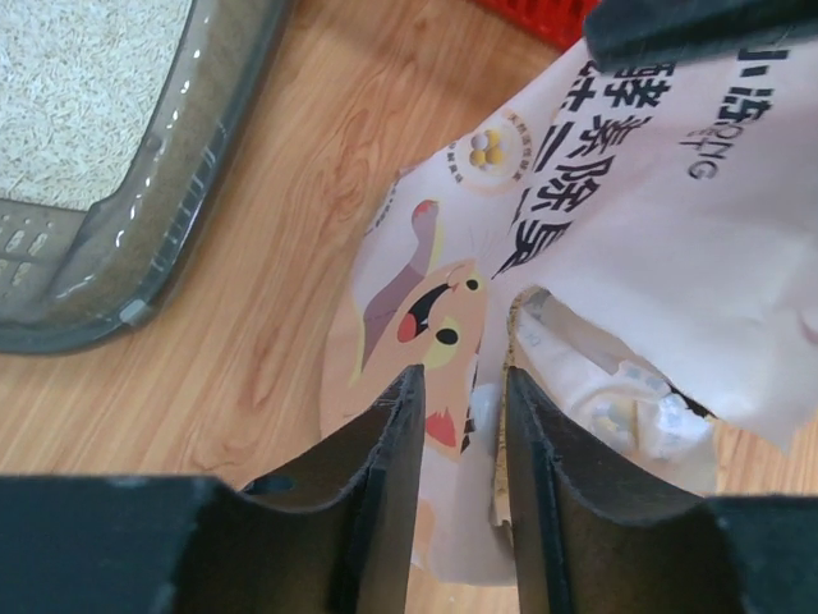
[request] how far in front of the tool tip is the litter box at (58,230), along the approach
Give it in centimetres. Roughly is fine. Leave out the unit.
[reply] 11
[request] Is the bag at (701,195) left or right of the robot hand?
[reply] right
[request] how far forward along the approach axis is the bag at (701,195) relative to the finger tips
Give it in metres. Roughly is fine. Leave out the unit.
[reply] 0.02
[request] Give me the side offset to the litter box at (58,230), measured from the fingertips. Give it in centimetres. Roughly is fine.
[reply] 20 to the left
